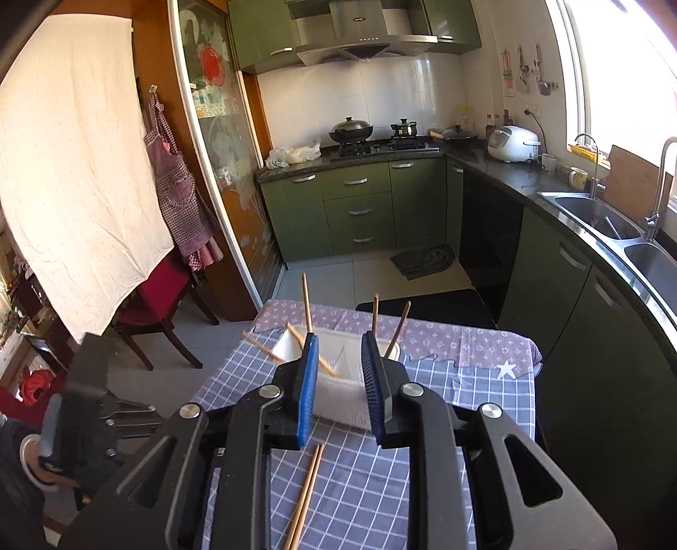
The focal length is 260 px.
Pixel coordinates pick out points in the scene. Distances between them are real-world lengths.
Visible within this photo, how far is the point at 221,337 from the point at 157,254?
751 mm

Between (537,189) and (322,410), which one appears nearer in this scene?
(322,410)

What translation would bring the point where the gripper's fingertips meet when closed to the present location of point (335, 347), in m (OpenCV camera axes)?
(-0.002, 0.045, 0.176)

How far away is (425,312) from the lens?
145.6 cm

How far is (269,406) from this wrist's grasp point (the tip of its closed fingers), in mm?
61

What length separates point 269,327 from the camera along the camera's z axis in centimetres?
56.7

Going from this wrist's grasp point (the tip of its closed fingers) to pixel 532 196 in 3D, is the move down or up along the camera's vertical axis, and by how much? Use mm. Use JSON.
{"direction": "up", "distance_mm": 347}

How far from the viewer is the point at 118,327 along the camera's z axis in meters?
1.165

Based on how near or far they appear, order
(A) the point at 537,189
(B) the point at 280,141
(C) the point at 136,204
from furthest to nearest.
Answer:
(B) the point at 280,141 → (C) the point at 136,204 → (A) the point at 537,189

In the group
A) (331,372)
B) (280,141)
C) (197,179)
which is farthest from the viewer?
(280,141)

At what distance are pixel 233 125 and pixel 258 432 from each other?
173.4 cm

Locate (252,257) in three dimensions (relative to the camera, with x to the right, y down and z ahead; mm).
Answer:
(-505, -129, 1512)

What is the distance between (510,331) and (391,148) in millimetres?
1373

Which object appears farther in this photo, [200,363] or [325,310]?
[200,363]

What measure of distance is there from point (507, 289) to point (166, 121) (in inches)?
71.59

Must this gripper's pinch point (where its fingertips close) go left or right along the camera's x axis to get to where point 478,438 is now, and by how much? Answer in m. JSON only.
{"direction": "right", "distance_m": 0.041}

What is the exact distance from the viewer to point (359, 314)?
0.550m

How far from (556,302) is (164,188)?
67.54 inches

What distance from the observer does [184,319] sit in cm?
179.2

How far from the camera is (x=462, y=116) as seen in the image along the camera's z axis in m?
1.671

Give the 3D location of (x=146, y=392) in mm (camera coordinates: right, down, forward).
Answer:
(-1239, 738, 1248)

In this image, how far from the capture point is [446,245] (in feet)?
6.264

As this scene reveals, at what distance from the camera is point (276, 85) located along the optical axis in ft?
5.395

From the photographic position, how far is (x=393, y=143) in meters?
1.687

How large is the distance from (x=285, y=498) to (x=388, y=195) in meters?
1.717

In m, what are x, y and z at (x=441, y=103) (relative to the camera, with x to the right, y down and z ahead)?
(0.879, -1.461, 1.682)

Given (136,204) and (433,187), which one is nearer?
(136,204)
